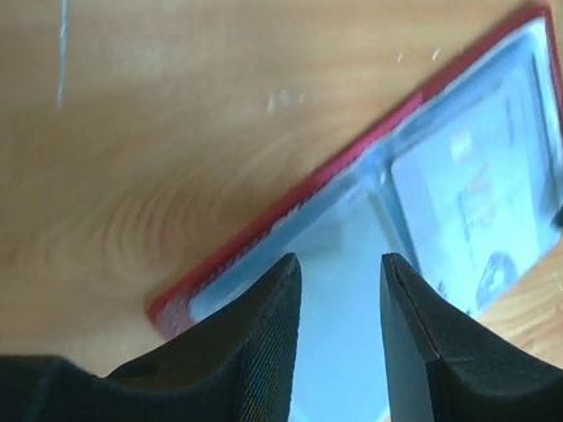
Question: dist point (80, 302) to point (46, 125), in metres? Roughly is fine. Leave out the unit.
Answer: 0.04

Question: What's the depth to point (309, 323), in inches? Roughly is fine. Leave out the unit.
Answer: 7

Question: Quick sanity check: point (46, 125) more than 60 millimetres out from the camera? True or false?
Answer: true

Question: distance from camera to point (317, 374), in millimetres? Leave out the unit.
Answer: 182

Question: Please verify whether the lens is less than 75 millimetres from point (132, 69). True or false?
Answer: false

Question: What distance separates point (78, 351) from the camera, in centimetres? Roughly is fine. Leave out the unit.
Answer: 14

